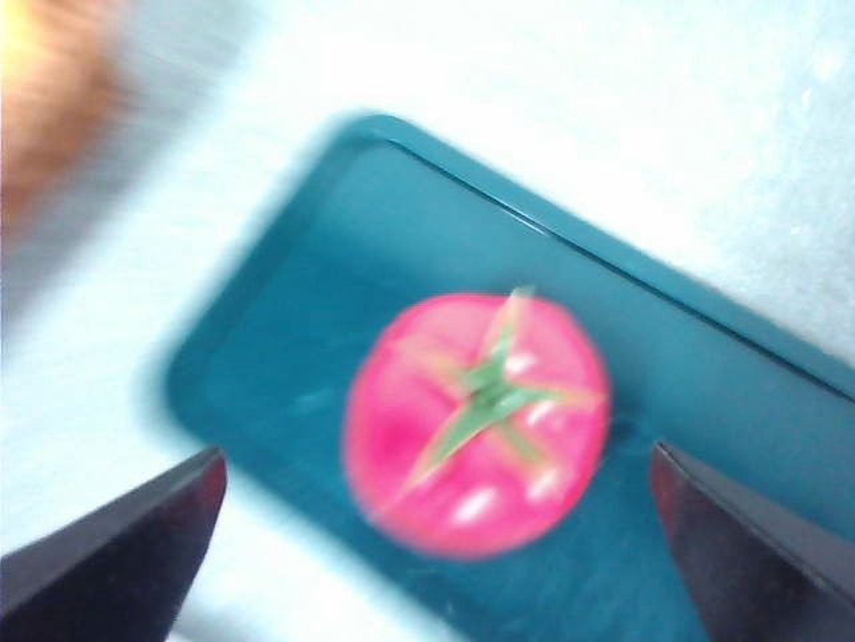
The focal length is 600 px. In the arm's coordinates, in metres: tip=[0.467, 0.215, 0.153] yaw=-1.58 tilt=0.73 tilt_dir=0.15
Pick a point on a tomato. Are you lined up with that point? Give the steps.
Tomato: at (476, 424)
Where the gripper would land if lowered straight down: (463, 483)
Offset right in the image: about 0.004 m
Offset up in the image: about 0.015 m
Image right, in the arm's axes = (cos(yaw), sin(yaw)) = (cos(-1.58), sin(-1.58)) = (-0.009, -1.000)
Image up, in the arm's axes = (-sin(yaw), cos(yaw)) = (1.000, -0.009)
Move = offset right * image right + offset up * image up = 0.004 * (-0.009, -1.000) + 0.015 * (1.000, -0.009) = (0.015, -0.004) m
New position = tip + move = (0.467, 0.215) + (0.015, -0.004) = (0.482, 0.211) m
Distance to move = sqrt(0.015^2 + (-0.004)^2) = 0.016 m
Lined up (within 0.02 m)? 0.016 < 0.02, so yes
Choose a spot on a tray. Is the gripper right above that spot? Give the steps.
Tray: at (267, 335)
Where the gripper would land if lowered straight down: (463, 483)
Offset right in the image: about -0.087 m
Offset up in the image: about 0.064 m
Image right, in the arm's axes = (cos(yaw), sin(yaw)) = (cos(-1.58), sin(-1.58)) = (-0.009, -1.000)
Image up, in the arm's axes = (-sin(yaw), cos(yaw)) = (1.000, -0.009)
Move = offset right * image right + offset up * image up = -0.087 * (-0.009, -1.000) + 0.064 * (1.000, -0.009) = (0.065, 0.086) m
New position = tip + move = (0.467, 0.215) + (0.065, 0.086) = (0.532, 0.301) m
Distance to move = sqrt(0.065^2 + 0.086^2) = 0.108 m
Lined up (within 0.02 m)? 0.108 >= 0.02, so no
